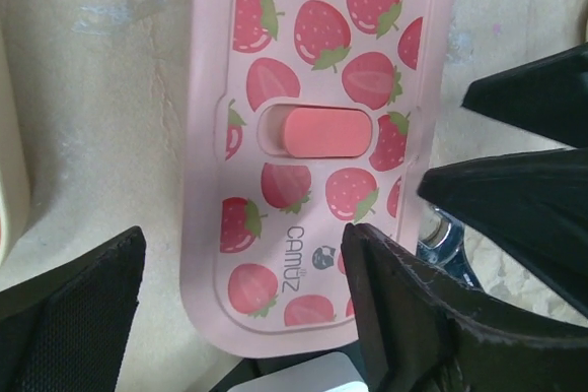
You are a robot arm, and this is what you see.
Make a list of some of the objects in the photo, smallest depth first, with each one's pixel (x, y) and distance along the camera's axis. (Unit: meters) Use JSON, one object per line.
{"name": "red glazed food piece", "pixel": [267, 78], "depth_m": 0.157}
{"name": "red glazed food piece", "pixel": [322, 35], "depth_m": 0.160}
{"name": "red glazed food piece", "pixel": [241, 218], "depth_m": 0.165}
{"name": "red glazed food piece", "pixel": [286, 188], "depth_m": 0.168}
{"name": "red glazed food piece", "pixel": [371, 79], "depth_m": 0.169}
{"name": "red glazed food piece", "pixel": [252, 288], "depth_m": 0.173}
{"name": "red glazed food piece", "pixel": [352, 193], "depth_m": 0.176}
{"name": "red glazed food piece", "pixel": [389, 152], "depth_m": 0.177}
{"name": "red glazed food piece", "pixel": [311, 309], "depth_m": 0.182}

